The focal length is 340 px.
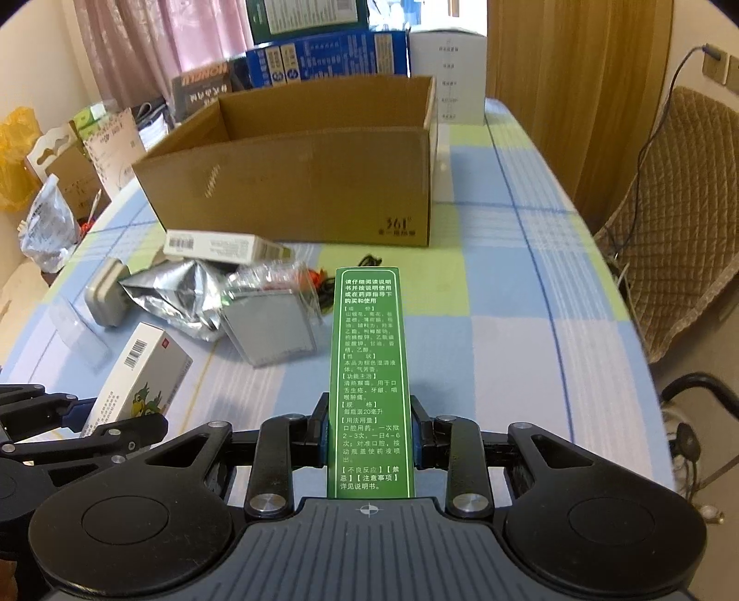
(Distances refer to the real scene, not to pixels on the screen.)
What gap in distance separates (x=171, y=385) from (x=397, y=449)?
0.519 feet

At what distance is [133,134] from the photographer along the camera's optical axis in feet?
3.597

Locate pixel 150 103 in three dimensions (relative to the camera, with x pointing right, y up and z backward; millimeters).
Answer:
(-1046, 1038, -1168)

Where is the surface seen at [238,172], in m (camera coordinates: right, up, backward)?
(-0.127, 0.143, -0.299)

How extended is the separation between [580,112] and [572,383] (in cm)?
76.5

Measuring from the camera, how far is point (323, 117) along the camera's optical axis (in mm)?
436

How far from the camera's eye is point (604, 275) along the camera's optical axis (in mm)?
301

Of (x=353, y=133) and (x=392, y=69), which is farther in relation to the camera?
(x=392, y=69)

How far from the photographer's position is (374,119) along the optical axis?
0.428 metres

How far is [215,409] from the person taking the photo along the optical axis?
25.0cm

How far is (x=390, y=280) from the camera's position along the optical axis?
0.147 m

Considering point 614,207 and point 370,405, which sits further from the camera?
point 614,207

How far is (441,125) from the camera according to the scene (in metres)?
0.547

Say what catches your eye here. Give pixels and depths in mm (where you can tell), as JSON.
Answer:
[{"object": "table", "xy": [530, 333], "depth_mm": 268}, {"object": "black cable", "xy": [328, 291]}]

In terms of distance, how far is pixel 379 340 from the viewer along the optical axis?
0.428ft

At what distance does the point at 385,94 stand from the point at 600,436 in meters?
0.458

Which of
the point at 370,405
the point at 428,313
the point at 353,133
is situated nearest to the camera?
the point at 370,405

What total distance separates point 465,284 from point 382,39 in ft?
1.439
